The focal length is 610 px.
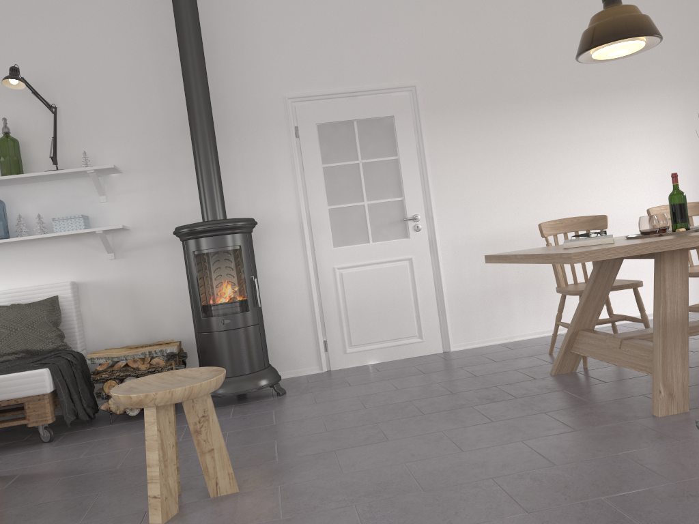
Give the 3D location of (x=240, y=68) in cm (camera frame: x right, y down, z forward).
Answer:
(-80, -142, 445)

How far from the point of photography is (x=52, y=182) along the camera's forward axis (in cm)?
426

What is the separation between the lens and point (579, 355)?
11.5ft

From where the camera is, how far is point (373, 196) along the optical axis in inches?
182

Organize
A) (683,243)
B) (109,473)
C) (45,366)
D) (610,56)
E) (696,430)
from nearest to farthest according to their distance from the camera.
(696,430) < (683,243) < (109,473) < (610,56) < (45,366)

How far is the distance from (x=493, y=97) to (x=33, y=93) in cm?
331

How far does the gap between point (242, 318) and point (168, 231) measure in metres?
0.98

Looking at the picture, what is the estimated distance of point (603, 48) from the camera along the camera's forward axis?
3022mm

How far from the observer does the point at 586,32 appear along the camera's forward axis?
10.0 feet

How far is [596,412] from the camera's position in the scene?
2.76m

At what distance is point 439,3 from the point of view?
4661 mm

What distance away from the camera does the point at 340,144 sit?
458 cm

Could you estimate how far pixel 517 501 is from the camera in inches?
77.4

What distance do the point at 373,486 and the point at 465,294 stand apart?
2.64 meters

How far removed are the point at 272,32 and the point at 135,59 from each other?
101 centimetres

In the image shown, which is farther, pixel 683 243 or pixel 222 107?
pixel 222 107

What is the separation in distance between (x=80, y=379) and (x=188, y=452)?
1216 millimetres

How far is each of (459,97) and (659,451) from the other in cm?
317

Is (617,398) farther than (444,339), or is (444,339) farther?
(444,339)

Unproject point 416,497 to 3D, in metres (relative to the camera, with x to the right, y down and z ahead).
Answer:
(0.23, 0.82, 2.10)

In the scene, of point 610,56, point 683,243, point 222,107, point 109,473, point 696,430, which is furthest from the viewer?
point 222,107

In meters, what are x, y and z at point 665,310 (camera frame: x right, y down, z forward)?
(1.43, 0.22, 2.75)

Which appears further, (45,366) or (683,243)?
(45,366)
